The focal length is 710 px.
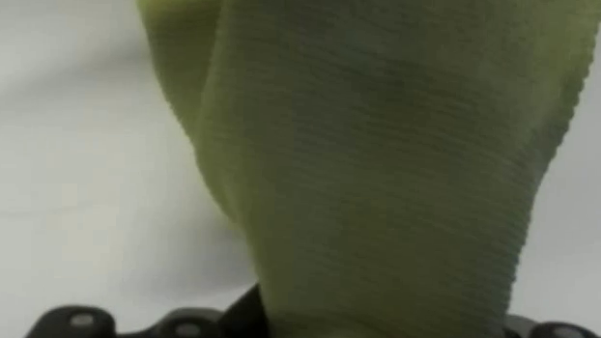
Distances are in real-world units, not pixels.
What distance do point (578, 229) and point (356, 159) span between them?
0.135 meters

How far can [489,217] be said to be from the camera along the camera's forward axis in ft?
0.452

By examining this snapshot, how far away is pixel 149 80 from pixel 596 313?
174 mm

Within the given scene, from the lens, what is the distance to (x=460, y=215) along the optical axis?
13.7 centimetres

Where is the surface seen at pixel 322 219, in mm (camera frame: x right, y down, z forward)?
(4, 10, 139)

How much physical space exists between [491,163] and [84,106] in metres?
0.128

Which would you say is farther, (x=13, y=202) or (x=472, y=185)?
(x=13, y=202)

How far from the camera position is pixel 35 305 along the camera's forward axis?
243mm

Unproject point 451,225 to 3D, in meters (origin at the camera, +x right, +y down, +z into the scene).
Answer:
(0.027, 0.011, 0.136)

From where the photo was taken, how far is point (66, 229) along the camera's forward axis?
232 millimetres

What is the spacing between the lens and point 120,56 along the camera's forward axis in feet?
0.688

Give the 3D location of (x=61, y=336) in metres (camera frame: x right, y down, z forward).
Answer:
(-0.041, 0.029, 0.116)

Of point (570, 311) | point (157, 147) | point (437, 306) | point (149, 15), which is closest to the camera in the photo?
point (437, 306)

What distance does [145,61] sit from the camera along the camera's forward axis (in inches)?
8.30

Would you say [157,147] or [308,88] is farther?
[157,147]

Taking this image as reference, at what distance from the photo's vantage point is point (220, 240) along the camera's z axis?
23.8cm

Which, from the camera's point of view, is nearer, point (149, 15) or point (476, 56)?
point (476, 56)

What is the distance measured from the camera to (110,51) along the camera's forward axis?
209 mm

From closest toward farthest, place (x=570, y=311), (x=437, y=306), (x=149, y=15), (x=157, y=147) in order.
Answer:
(x=437, y=306) → (x=149, y=15) → (x=157, y=147) → (x=570, y=311)

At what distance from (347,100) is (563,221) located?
13.3 cm

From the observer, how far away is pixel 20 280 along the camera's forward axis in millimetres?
238
